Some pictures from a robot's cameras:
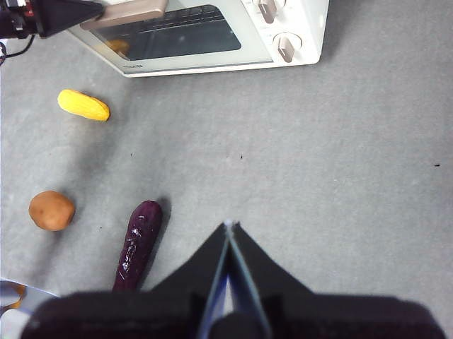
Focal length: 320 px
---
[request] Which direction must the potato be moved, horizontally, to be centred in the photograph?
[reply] right
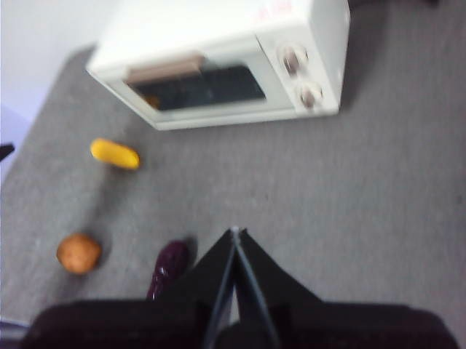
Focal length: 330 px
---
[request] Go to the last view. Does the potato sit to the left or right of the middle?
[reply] left
